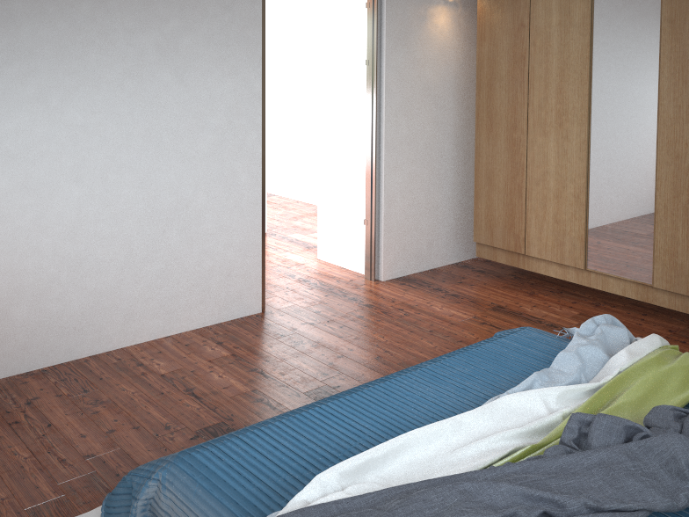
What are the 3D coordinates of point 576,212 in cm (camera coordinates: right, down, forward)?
(139, -27, 460)

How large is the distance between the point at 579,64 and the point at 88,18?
2.74 meters

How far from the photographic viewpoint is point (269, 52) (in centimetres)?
788

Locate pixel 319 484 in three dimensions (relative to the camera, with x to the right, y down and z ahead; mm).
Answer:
(-61, 559, 2118)

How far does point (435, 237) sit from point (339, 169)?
2.71 ft

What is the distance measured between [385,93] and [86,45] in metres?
1.96

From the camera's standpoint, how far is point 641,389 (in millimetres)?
2705

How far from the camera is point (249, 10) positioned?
412 centimetres

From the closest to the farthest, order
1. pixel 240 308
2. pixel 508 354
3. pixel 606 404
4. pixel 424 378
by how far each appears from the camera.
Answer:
pixel 606 404 → pixel 424 378 → pixel 508 354 → pixel 240 308

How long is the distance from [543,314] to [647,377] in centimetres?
180

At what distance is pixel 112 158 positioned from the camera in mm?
3839

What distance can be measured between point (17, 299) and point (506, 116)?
9.86 feet

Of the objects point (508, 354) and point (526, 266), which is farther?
point (526, 266)

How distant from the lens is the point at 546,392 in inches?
105

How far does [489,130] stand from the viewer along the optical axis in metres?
5.00

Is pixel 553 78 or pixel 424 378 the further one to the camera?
pixel 553 78

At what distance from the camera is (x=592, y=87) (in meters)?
4.35

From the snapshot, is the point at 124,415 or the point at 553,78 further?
the point at 553,78

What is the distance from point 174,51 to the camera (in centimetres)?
391

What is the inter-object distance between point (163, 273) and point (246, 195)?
0.62 meters

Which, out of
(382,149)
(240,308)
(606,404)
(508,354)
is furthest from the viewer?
(382,149)

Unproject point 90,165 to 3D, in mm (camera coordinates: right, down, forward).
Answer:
(-1241, -452, 3780)

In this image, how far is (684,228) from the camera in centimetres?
409
